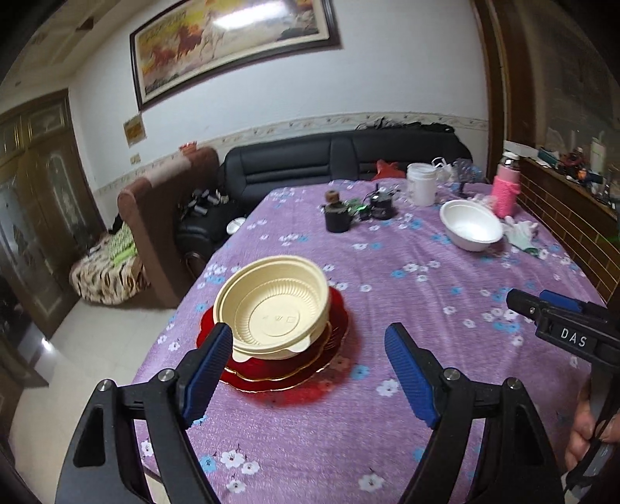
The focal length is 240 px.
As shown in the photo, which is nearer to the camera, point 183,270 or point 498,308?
point 498,308

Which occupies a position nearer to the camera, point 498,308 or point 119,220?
point 498,308

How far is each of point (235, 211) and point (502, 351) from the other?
62.18 inches

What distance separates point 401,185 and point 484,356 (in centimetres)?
61.6

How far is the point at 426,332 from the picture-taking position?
0.290 m

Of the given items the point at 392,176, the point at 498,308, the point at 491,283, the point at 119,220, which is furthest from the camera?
the point at 119,220

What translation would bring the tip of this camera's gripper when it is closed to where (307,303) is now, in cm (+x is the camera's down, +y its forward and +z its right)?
(2.0, 18.1, -0.2)

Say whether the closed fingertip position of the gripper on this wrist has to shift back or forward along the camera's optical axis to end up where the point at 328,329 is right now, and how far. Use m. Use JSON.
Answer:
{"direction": "forward", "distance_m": 0.157}

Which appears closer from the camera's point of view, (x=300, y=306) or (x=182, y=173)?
(x=300, y=306)

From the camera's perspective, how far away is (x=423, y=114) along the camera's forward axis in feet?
4.616

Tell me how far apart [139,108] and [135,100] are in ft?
0.414

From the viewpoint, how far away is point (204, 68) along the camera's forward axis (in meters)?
1.302

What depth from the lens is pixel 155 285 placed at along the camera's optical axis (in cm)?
134.5

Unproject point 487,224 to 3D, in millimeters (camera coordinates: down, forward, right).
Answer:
(-82, 415, 396)

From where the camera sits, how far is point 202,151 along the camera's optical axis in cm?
158.8

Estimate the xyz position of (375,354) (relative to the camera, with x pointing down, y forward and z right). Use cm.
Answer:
(11.9, 27.9, 8.4)

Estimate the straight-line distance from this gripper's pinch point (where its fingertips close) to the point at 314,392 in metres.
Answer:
0.165

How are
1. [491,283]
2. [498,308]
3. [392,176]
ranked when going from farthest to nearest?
1. [392,176]
2. [491,283]
3. [498,308]

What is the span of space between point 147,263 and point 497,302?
1613mm

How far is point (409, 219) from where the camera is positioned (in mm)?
534

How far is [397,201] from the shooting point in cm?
62.9

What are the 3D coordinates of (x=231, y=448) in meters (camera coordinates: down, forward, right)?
(0.202, 0.188, -0.084)

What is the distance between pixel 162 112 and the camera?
1.537 m

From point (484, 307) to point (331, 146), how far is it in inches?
56.68

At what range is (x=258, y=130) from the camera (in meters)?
1.650

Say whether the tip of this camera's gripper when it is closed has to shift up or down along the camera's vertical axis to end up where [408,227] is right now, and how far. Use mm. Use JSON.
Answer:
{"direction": "up", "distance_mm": 113}

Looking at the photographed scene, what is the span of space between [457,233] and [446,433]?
1.417 feet
